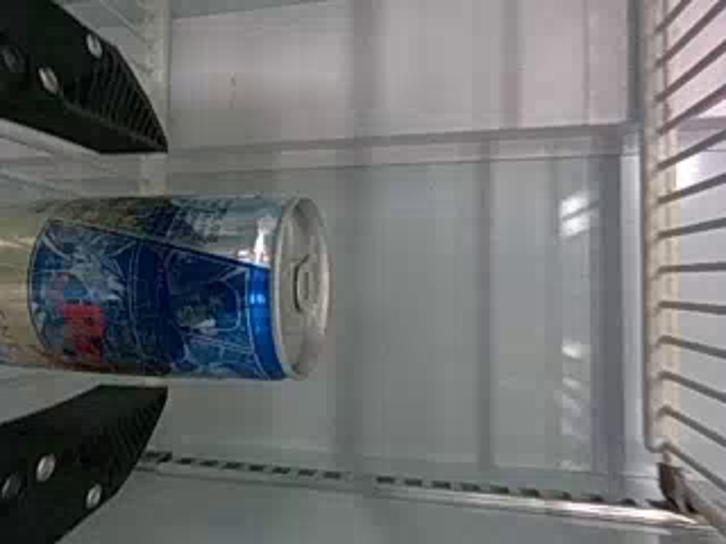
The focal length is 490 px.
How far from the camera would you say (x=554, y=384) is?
0.278 meters

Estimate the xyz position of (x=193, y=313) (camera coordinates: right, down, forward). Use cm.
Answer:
(-4.1, 1.0, 11.8)

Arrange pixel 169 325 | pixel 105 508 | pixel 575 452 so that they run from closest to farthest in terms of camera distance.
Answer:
pixel 169 325 < pixel 105 508 < pixel 575 452

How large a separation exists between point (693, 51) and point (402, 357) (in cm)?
21.1

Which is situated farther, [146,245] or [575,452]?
[575,452]

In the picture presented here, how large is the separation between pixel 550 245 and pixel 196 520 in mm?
227

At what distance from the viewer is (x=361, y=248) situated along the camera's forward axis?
293mm

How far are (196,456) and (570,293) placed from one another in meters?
0.233

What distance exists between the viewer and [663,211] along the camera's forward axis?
0.247m

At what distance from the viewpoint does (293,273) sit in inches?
5.10

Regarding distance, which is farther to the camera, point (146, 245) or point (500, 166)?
point (500, 166)

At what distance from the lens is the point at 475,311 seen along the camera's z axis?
0.285m

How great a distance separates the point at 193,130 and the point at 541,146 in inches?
8.09

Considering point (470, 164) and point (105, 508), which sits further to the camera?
point (470, 164)

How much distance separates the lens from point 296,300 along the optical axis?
0.132 meters

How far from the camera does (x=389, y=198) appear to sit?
0.949 ft

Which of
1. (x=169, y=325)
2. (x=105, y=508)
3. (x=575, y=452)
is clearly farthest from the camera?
(x=575, y=452)

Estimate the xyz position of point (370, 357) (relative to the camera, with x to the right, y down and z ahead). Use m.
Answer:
(0.004, 0.050, 0.293)

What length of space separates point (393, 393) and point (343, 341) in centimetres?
4.2

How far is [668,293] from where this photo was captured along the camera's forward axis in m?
0.246

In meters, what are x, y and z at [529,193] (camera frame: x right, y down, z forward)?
(0.092, -0.044, 0.279)

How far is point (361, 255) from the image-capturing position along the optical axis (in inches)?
11.55

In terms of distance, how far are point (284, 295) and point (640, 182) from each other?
21.4 cm
